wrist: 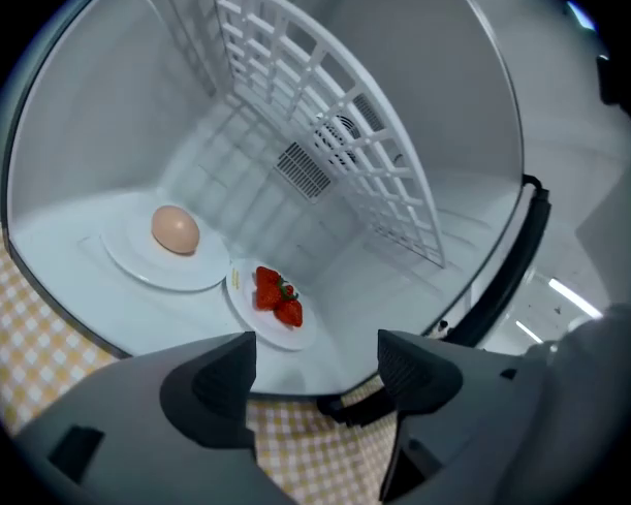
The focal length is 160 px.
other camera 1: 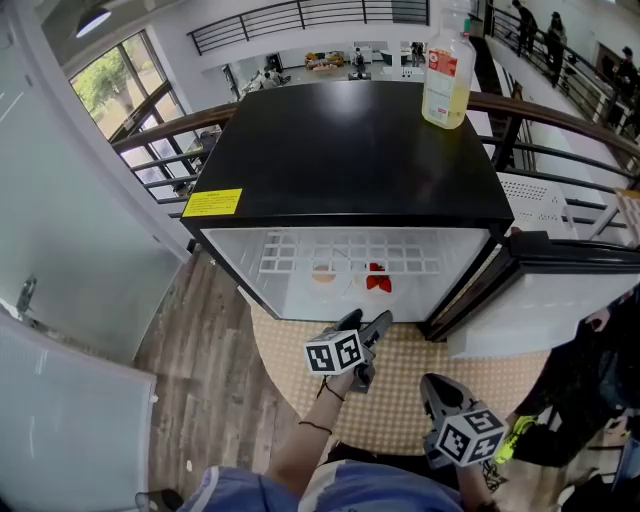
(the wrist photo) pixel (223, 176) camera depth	198 millimetres
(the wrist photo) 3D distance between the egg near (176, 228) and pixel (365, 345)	265 millimetres
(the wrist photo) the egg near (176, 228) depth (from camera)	126 millimetres
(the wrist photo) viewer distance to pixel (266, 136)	195 millimetres
